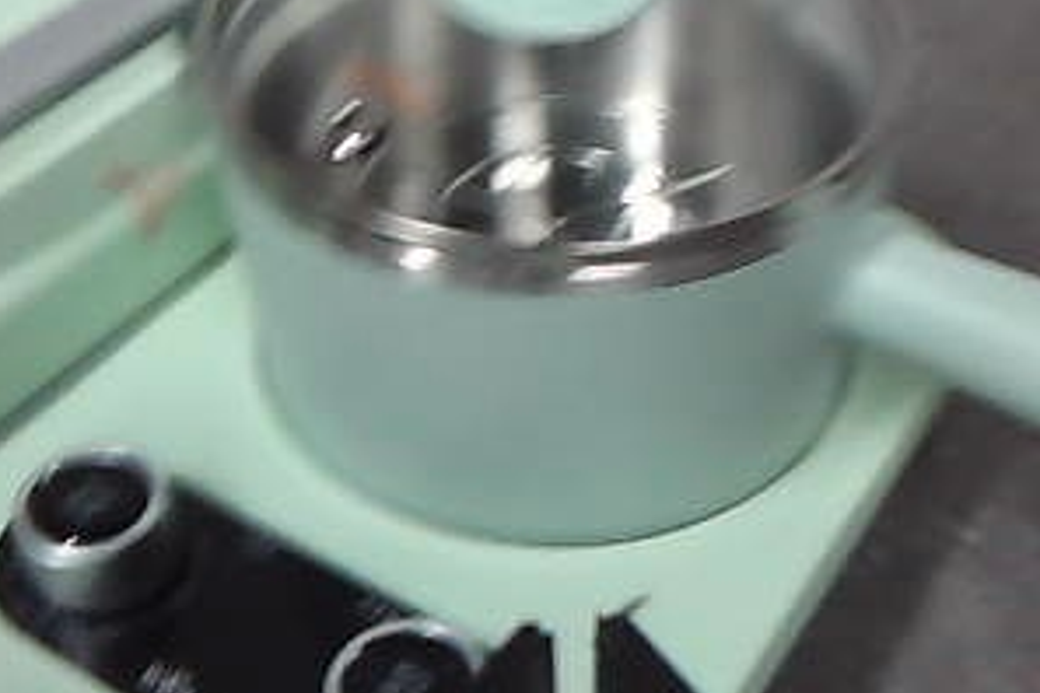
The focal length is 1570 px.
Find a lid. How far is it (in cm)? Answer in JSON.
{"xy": [425, 71], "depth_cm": 40.4}
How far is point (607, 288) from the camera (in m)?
0.309
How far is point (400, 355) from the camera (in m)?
0.329
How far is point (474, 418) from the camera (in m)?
0.335
